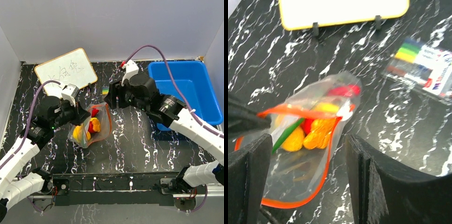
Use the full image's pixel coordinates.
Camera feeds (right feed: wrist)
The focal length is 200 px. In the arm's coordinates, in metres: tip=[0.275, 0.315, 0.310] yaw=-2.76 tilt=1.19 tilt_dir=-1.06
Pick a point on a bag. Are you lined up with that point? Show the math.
Bag: pixel (308, 140)
Spot straight below the gripper: (357, 161)
Offset right in the image ≈ -0.089 m
Offset up in the image ≈ 0.041 m
Image right, in the arm's axes = (cos(yaw), sin(yaw)) = (cos(-2.76), sin(-2.76)) = (-0.928, -0.372)
Image up, in the arm's axes = (-sin(yaw), cos(yaw)) = (0.372, -0.928)
Move = offset right · image right + offset up · image up = -0.089 · (-0.928, -0.372) + 0.041 · (0.372, -0.928) = (0.098, -0.005) m
Goal = tip + move = (0.275, 0.315) + (0.098, -0.005) = (0.373, 0.310) m
Distance to move = √(0.098² + (-0.005)²) = 0.098 m
Lined up (within 0.02 m)? 0.098 ≥ 0.02, so no
